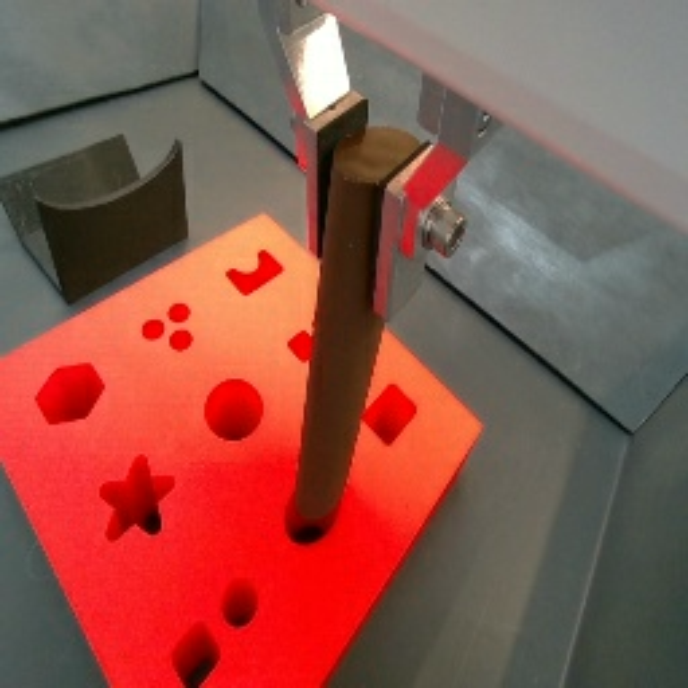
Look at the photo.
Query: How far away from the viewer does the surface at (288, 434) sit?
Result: 258 mm
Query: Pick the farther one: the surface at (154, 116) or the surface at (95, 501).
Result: the surface at (154, 116)
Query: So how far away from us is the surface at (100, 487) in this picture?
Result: 221 mm
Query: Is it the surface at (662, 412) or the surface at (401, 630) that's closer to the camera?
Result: the surface at (401, 630)
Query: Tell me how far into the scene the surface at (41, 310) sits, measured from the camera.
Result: 338 mm
